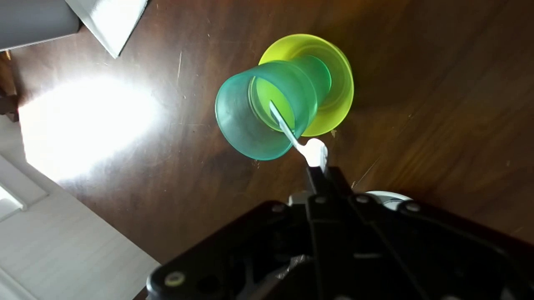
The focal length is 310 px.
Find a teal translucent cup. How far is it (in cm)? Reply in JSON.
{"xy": [292, 82], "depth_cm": 29.1}
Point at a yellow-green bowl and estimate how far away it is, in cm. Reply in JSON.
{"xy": [295, 45], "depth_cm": 36.4}
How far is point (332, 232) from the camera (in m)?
0.10
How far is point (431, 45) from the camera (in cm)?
32.4
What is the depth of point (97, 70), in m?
0.58
